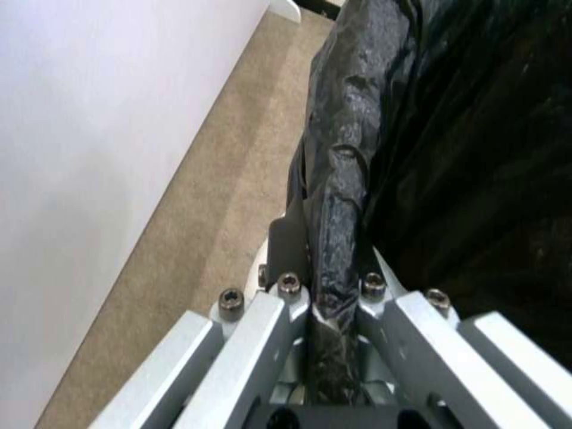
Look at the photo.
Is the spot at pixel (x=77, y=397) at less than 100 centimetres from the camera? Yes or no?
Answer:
Yes
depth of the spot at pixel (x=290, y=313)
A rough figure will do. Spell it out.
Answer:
Nine centimetres
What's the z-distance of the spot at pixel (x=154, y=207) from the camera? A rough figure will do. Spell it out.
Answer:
Sixty centimetres
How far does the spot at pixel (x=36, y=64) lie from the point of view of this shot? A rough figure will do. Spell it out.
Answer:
Twenty-seven centimetres
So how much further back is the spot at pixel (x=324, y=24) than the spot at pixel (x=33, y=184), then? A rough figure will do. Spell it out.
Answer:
Eighty-eight centimetres
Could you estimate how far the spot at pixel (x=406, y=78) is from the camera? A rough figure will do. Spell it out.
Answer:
Thirteen centimetres
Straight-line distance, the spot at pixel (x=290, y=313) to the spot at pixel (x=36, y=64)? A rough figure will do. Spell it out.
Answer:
Thirty-one centimetres
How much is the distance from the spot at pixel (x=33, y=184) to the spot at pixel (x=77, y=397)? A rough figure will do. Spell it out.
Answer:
Twenty-eight centimetres
